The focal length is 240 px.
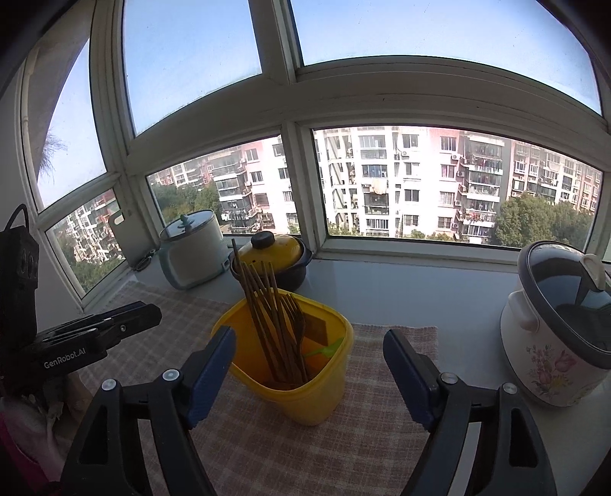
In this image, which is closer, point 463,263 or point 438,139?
point 438,139

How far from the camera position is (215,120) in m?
0.458

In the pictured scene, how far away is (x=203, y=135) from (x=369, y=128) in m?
0.407

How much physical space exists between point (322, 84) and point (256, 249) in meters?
0.358

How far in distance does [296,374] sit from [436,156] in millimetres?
490

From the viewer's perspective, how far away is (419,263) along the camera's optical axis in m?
0.509

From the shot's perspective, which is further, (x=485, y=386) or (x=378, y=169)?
(x=378, y=169)

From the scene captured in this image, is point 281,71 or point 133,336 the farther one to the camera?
point 133,336

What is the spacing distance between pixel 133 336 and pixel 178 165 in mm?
550

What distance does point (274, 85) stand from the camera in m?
0.376

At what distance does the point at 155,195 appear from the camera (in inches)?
30.32

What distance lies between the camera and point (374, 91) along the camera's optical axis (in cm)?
32.4

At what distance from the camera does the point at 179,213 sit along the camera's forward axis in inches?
30.88

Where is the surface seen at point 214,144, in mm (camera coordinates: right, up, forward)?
(-241, 314, 518)

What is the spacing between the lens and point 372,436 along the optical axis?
0.762 ft

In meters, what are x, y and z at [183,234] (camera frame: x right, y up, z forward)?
(-0.295, 0.074, 0.502)

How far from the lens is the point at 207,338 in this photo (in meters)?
0.419
